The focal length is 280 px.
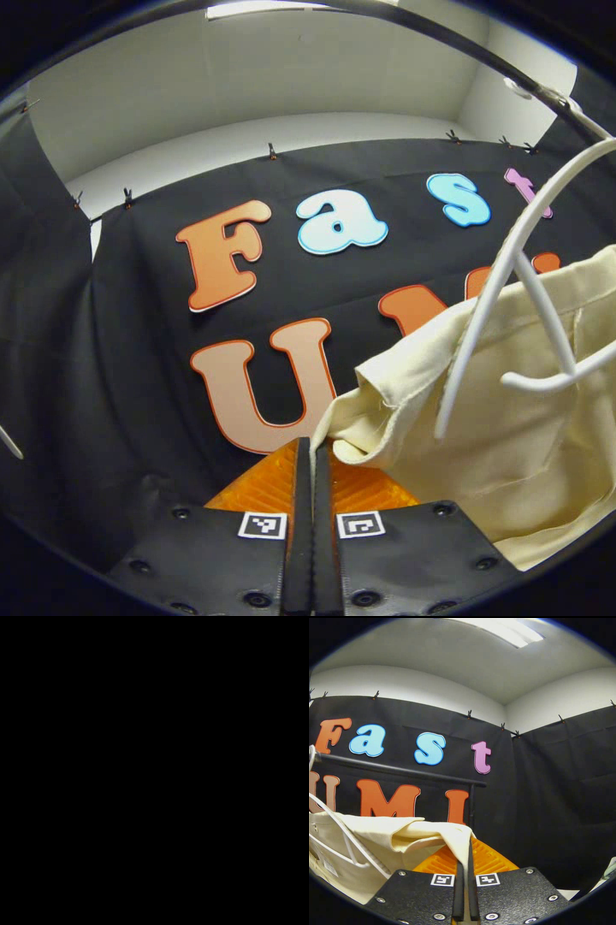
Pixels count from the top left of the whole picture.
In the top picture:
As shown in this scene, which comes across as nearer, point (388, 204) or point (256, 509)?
point (256, 509)

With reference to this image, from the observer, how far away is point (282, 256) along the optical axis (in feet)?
2.103

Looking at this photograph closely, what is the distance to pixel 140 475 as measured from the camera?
45.8 cm

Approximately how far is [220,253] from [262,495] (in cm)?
66.1

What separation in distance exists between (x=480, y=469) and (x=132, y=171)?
1627 millimetres

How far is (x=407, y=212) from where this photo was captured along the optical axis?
644mm

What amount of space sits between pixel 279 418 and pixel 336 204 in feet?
1.991

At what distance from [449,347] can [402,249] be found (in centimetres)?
54.1

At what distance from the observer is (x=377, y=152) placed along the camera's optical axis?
0.771m

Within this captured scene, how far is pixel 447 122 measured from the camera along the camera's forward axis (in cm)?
164.5

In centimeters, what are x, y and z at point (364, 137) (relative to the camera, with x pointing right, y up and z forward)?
(35.3, 123.9, 140.6)

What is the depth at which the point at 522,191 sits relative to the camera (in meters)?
0.638

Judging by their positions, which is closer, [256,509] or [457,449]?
[256,509]

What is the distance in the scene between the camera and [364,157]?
763 millimetres

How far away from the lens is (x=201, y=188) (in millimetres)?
779

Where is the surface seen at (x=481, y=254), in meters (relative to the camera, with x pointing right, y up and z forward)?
(0.423, 0.150, 0.562)

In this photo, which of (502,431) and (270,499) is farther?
(502,431)

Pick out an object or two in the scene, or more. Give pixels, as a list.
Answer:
- cream garment (534, 411)
